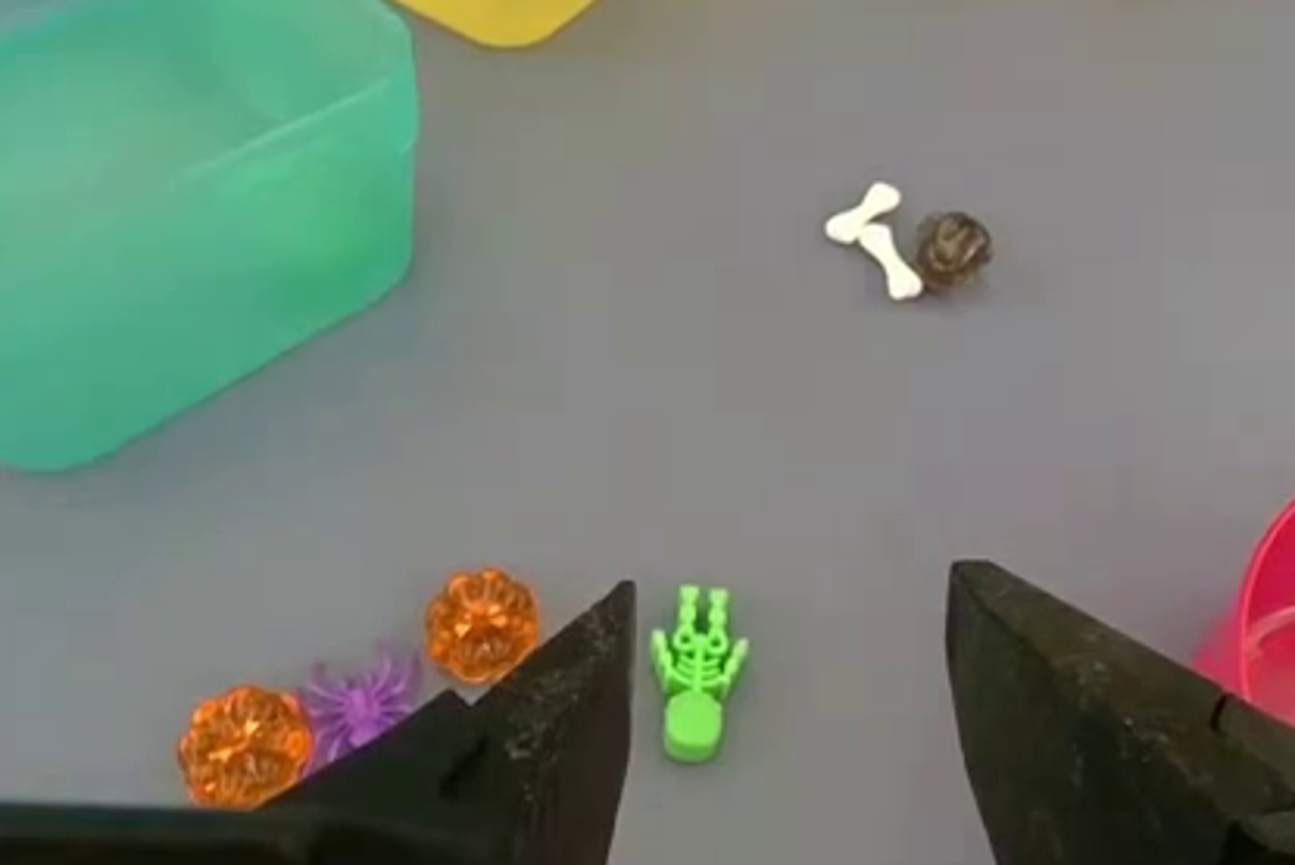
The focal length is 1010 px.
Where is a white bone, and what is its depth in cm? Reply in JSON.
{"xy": [869, 238], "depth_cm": 27.9}
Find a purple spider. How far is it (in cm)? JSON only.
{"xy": [357, 701], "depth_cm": 19.9}
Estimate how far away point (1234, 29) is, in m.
0.357
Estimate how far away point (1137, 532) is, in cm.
23.9
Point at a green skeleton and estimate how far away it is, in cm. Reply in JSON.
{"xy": [697, 669], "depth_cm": 20.3}
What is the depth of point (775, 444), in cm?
24.5
